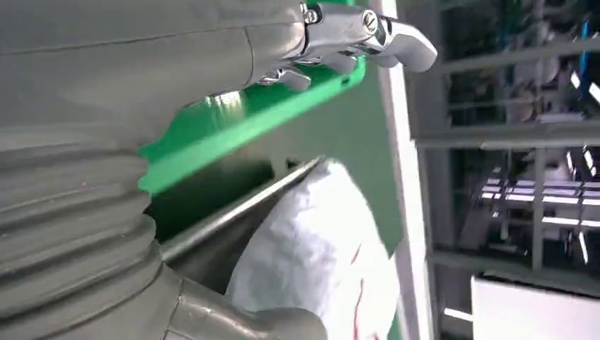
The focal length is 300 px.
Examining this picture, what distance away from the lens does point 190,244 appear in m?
0.217

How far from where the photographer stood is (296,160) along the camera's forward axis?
428 millimetres

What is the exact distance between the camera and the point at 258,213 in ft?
0.900

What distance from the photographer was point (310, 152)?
454 mm

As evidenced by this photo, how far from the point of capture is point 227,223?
0.243 meters

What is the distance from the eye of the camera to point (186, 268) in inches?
8.44

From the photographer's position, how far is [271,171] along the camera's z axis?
1.271ft

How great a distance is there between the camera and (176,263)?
8.15 inches
